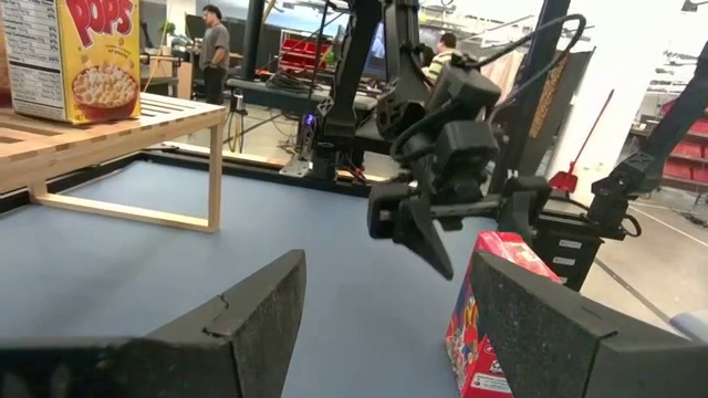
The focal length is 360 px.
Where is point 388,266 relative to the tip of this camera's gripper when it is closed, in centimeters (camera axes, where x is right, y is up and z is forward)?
(3.2, -6.7, 36.9)

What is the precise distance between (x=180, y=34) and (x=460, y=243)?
5.132 m

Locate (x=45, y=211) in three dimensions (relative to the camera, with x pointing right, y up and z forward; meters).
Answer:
(-0.408, -0.012, 0.464)

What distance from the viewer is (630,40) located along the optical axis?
3.601 meters

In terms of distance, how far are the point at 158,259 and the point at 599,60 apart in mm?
4617

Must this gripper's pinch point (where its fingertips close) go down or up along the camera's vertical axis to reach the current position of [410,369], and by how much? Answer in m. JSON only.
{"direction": "down", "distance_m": 0.129}

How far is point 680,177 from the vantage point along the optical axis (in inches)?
173.56

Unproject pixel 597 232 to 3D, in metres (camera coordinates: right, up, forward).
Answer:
(0.500, -0.063, 0.737)

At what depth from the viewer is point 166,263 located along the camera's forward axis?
0.403m

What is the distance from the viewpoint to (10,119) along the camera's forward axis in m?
0.231

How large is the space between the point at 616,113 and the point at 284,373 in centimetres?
465.2

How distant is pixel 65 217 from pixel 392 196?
429 mm

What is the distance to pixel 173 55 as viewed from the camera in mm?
4591

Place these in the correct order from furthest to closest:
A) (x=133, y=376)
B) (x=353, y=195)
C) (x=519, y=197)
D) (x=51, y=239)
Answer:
(x=353, y=195) > (x=51, y=239) > (x=519, y=197) > (x=133, y=376)

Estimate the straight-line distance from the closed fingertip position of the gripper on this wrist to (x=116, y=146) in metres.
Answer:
0.241

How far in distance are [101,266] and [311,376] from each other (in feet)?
0.856

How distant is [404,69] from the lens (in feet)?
1.527

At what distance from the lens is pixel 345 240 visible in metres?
0.533

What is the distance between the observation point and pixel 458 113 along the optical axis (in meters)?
0.375

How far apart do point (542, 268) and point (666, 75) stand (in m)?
4.879

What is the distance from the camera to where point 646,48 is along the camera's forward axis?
139.79 inches

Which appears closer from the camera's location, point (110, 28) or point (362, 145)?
point (110, 28)

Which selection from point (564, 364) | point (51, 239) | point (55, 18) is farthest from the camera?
point (51, 239)

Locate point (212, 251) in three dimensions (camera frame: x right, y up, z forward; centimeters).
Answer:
(-17.8, -6.1, 44.1)

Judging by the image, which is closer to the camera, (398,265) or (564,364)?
(564,364)

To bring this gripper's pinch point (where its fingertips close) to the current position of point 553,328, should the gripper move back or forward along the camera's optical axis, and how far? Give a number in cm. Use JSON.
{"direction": "back", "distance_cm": 4.2}

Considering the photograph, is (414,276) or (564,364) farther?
(414,276)
